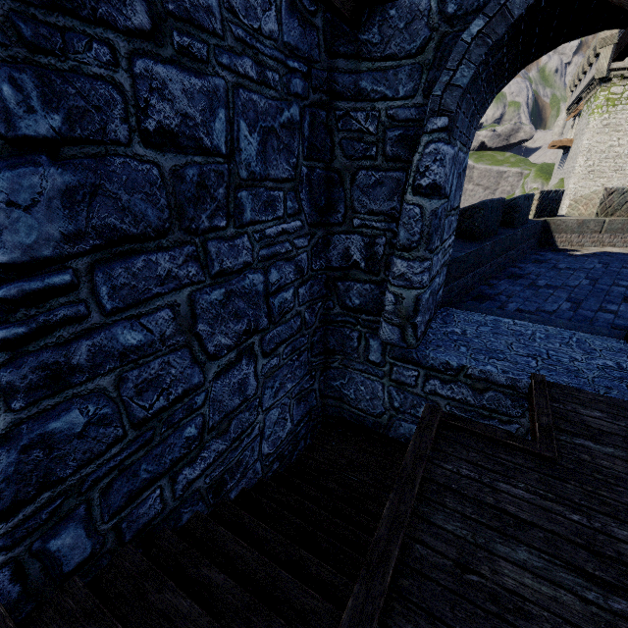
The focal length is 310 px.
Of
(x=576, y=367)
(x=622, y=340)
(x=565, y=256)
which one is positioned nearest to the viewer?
(x=576, y=367)

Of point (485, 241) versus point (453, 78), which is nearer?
point (453, 78)

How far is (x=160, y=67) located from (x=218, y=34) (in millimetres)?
700

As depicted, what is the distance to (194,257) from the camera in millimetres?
2824

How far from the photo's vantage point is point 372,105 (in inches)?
152

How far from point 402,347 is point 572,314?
396cm

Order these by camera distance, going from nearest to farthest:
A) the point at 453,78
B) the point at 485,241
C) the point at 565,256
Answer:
the point at 453,78, the point at 485,241, the point at 565,256

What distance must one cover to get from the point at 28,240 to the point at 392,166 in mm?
3715

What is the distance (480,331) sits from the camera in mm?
5320

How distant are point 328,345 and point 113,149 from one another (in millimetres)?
4036

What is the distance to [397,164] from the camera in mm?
3945

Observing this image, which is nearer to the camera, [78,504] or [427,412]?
[78,504]

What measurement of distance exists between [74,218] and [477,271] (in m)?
7.39

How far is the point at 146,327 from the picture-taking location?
256 centimetres

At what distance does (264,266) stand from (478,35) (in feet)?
10.4

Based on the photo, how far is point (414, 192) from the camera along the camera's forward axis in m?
3.71

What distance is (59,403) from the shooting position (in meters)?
2.12

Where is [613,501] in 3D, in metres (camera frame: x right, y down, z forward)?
(2.43, 1.52, 2.54)

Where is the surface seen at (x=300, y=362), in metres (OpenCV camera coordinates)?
(-0.21, 0.78, 5.02)

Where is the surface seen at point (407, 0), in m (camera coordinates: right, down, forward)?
(1.00, -3.33, 3.34)

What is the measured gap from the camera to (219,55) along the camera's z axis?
2613 millimetres

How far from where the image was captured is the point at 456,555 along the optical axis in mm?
2176

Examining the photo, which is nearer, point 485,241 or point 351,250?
point 351,250
